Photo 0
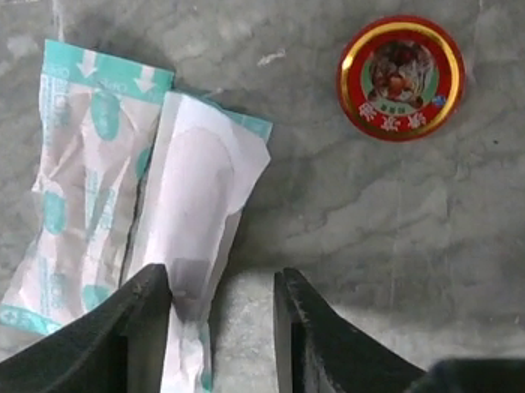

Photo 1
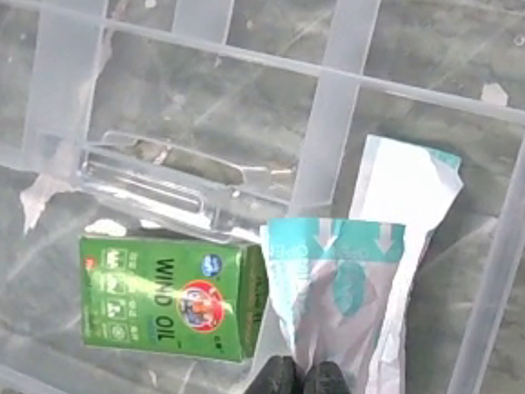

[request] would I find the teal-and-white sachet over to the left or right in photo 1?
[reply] right
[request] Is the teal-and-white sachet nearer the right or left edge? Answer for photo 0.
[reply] left
